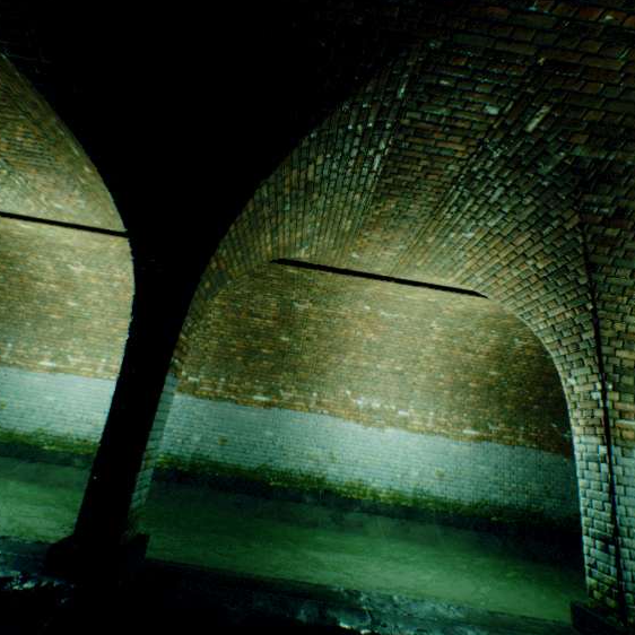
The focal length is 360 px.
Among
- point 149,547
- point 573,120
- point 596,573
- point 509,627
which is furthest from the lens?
point 149,547

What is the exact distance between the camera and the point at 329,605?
3.29m

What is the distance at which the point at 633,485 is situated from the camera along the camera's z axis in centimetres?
369

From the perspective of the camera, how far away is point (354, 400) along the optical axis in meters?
8.58

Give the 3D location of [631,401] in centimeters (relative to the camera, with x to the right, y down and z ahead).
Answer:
(330, 89, 390)

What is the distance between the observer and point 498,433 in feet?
28.5

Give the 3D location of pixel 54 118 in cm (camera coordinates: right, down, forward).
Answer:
(-269, -204, 363)

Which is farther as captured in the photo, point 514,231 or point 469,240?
point 469,240

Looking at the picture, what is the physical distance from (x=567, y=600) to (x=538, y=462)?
311 cm

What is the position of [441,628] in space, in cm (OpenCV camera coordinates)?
(109, 275, 321)

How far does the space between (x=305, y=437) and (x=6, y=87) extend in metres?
7.51

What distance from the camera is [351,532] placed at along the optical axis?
23.3ft

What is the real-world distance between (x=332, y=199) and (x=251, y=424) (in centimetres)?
570

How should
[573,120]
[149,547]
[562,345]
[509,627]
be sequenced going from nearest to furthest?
1. [573,120]
2. [509,627]
3. [562,345]
4. [149,547]

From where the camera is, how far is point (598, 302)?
392cm

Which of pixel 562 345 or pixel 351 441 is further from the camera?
pixel 351 441

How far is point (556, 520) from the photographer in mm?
8271

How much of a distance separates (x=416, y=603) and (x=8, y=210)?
8393mm

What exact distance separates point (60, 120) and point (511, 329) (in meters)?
8.41

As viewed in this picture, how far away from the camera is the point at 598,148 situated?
3.23m

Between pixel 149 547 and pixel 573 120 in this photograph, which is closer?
pixel 573 120

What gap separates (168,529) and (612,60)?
7.96 m

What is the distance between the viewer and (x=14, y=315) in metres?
8.31
